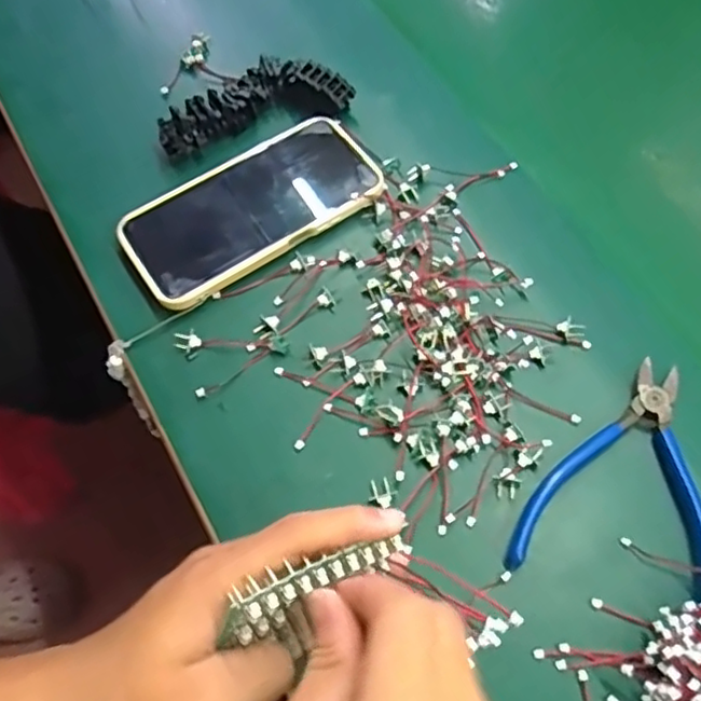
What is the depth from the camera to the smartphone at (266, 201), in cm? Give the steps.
Edges: (138, 273), (360, 146)
Actual size across the line of sight ~ 16.9 cm
Size in pixels = sqrt((360 - 138)**2 + (273 - 146)**2) = 256 px
Focal length ~ 690 px
Distance from the camera = focal length * actual size / size in pixels = 690 * 16.9 / 256 = 45.6 cm
